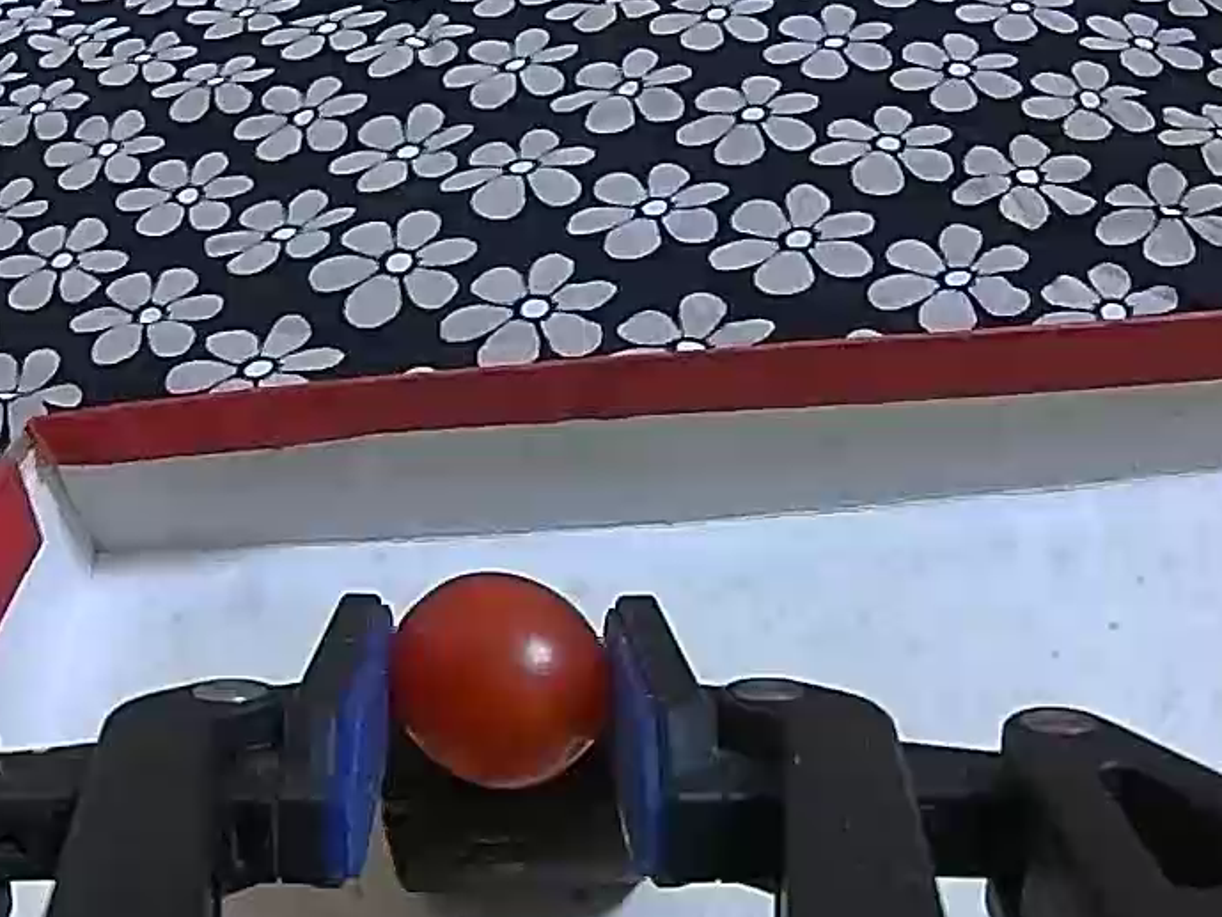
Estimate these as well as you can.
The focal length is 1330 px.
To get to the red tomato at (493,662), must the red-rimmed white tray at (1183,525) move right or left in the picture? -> left
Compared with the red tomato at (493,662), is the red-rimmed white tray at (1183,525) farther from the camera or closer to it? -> farther
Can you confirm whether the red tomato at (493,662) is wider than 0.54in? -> yes
